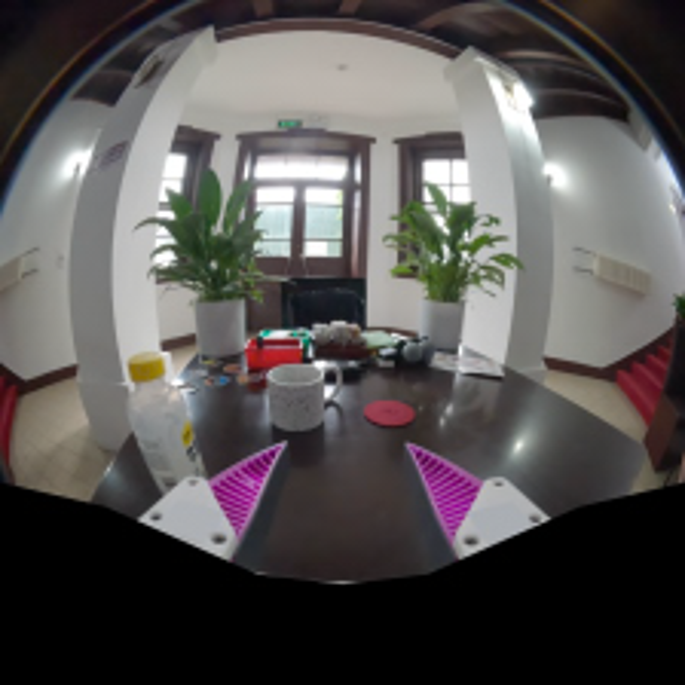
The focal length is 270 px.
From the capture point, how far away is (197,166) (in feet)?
8.628

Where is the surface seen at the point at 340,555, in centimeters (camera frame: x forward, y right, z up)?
(18.5, -0.2, -19.5)

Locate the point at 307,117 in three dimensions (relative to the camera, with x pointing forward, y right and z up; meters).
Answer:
(2.725, -0.511, 3.159)

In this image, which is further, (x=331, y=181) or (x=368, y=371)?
(x=331, y=181)

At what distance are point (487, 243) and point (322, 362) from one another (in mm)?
629

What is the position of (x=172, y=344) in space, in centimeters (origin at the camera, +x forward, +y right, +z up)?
(294.7, -220.5, -3.1)

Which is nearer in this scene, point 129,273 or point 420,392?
point 420,392

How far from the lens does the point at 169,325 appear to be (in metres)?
2.875

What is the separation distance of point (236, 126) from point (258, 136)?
0.437 m

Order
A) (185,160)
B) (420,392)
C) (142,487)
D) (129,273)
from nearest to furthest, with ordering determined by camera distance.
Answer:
(142,487)
(420,392)
(129,273)
(185,160)

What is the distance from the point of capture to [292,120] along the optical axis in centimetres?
269.4

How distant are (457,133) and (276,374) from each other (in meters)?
3.950

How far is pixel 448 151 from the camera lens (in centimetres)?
283.7

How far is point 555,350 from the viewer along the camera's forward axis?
2640 millimetres

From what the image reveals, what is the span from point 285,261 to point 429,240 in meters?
3.133

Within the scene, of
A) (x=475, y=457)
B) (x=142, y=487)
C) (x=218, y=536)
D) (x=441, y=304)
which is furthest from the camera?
(x=441, y=304)

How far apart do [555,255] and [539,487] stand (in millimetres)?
3501

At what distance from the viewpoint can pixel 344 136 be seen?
112.87 inches

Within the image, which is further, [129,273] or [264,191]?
[264,191]

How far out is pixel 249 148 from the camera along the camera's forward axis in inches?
111.10

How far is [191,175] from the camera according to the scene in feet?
8.733

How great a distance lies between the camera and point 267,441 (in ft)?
1.174

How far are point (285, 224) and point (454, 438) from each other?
372.5 centimetres
